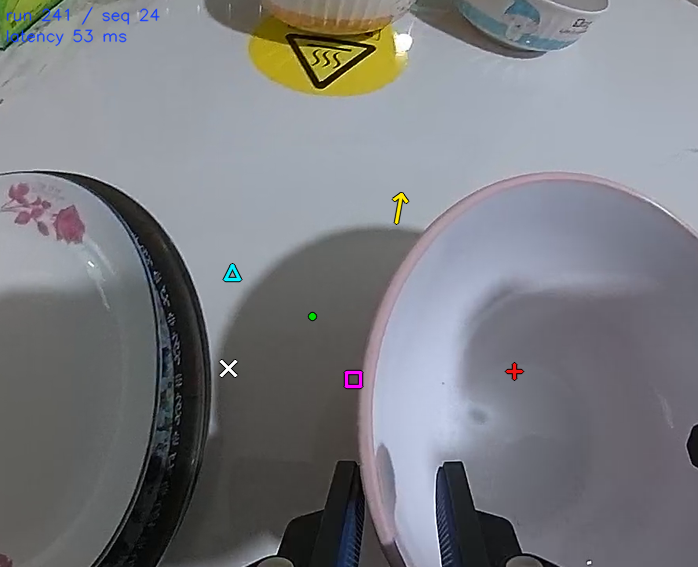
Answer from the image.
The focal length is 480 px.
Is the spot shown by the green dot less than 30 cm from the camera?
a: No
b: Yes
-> b
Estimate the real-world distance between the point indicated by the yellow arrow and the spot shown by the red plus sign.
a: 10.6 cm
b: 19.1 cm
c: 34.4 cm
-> a
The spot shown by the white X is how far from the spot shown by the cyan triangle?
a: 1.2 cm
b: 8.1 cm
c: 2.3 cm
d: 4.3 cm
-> d
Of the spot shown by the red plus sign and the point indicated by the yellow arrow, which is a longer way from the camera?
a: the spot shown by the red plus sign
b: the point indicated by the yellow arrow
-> b
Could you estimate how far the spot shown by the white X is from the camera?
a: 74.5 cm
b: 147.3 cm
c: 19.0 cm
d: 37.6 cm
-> c
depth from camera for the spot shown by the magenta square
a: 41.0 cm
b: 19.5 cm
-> b
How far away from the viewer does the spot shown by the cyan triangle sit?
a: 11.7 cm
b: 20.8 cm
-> b
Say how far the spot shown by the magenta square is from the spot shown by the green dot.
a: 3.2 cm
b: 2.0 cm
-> a
